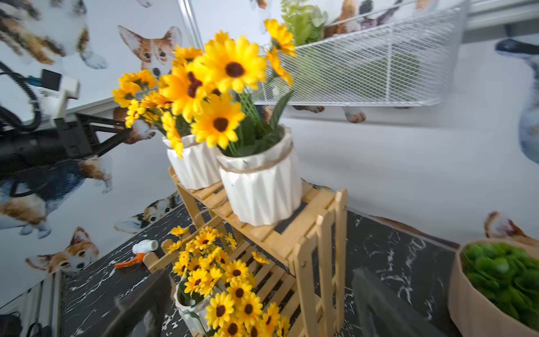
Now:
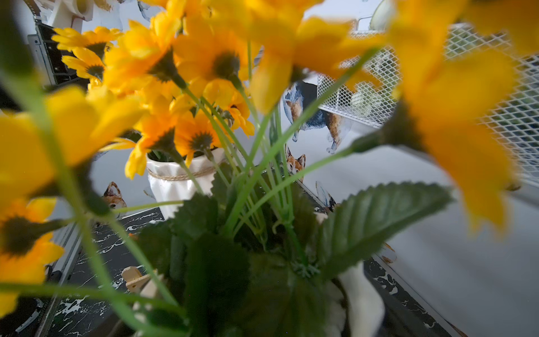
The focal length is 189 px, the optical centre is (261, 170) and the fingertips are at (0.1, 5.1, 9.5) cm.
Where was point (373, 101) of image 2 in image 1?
[285, 90]
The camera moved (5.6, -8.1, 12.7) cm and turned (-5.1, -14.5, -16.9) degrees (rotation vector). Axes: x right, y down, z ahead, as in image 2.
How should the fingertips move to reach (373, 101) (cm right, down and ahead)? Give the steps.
In image 1: (285, 90)
Lens distortion: small, but non-square pixels can throw off triangulation
Depth ≈ 25.5 cm
Right of the camera ≈ 15.2 cm
Down from the camera ≈ -8.7 cm
From the fingertips = (right, down, depth) - fingertips = (15.2, -8.7, 25.5) - (0.1, 5.1, 9.5) = (15.1, -13.8, 16.0) cm
Would closing now pinch that exact spot? no
